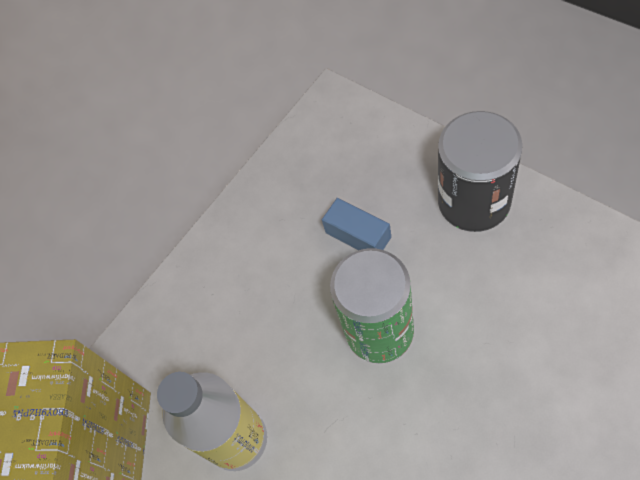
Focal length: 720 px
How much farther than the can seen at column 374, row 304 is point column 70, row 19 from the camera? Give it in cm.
About 153.0 cm
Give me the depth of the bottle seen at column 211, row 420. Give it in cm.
About 53.5 cm
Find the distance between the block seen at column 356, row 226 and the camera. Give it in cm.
About 70.8 cm
